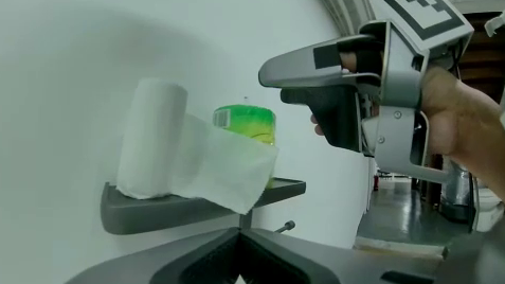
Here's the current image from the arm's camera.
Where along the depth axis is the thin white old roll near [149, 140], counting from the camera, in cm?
11.9 centimetres
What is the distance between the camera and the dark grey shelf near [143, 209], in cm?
9.4 centimetres
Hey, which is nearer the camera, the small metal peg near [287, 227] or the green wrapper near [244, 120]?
the green wrapper
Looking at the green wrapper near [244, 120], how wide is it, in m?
0.037 metres
